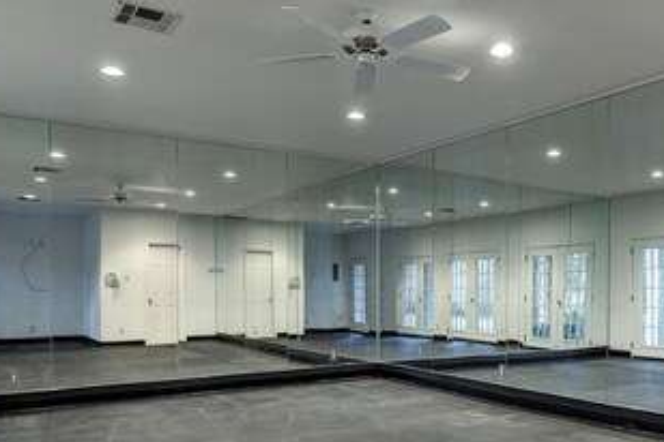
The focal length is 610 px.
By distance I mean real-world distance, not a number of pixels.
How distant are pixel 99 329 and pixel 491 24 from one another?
25.4 ft

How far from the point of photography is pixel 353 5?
4361 mm

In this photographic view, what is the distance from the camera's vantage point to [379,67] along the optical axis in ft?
18.0

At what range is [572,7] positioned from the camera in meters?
4.18

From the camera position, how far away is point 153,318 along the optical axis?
9798 mm

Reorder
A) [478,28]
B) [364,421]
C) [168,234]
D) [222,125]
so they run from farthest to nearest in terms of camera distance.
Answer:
1. [168,234]
2. [222,125]
3. [364,421]
4. [478,28]

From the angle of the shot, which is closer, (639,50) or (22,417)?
(639,50)

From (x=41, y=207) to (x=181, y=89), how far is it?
14.3 feet

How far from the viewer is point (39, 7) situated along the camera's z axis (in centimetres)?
470

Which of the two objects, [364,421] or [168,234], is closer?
[364,421]

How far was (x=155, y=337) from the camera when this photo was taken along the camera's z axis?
9.79 m

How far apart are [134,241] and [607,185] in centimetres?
697

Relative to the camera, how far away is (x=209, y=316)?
9717mm

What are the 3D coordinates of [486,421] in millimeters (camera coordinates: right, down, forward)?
(1527, 1980, 5644)

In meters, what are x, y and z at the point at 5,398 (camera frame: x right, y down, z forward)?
(-3.32, 1.87, 6.65)

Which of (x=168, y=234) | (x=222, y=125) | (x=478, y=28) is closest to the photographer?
(x=478, y=28)

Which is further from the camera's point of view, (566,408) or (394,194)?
(394,194)

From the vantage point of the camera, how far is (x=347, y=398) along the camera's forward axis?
7.11m

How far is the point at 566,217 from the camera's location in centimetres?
851

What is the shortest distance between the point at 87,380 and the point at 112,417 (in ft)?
5.07

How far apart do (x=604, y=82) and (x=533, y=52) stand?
3.57 feet

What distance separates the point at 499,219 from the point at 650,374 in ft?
10.6

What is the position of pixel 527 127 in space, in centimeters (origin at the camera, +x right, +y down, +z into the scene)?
(233, -108, 711)
